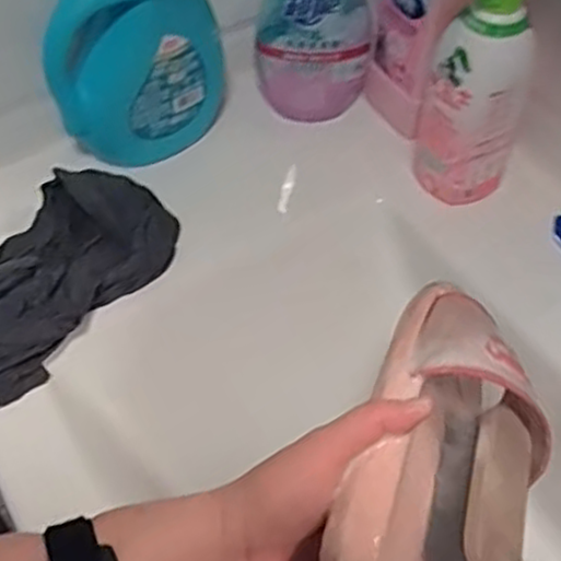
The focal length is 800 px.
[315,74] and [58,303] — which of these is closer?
[58,303]

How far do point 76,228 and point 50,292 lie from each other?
5.5cm

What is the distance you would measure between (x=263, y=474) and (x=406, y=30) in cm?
44.1

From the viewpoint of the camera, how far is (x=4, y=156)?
68.3cm

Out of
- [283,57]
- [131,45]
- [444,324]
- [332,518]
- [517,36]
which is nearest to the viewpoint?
[332,518]

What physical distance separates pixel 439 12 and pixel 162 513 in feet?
1.476

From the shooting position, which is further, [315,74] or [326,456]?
[315,74]

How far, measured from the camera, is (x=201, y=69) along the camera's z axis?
2.162ft

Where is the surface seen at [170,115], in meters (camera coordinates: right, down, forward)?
(-0.094, -0.140, 0.671)

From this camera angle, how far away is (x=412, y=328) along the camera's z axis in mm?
449

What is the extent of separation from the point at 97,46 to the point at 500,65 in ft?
0.991

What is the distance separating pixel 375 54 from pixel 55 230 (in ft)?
1.072

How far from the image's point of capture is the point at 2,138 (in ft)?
2.208

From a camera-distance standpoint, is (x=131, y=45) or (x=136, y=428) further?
(x=136, y=428)

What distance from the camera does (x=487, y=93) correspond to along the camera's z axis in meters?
0.586

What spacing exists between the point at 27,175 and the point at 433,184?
354 millimetres

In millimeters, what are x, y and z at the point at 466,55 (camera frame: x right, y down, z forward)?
(134, -162, 575)

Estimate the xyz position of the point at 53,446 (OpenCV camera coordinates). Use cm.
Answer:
(-19.5, 14.3, 68.0)

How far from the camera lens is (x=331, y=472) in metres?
0.361

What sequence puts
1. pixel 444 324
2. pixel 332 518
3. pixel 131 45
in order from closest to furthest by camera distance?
pixel 332 518, pixel 444 324, pixel 131 45

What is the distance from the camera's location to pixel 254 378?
0.727 metres

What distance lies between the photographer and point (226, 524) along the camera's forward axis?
0.350 m

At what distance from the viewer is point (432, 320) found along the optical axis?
45.0cm
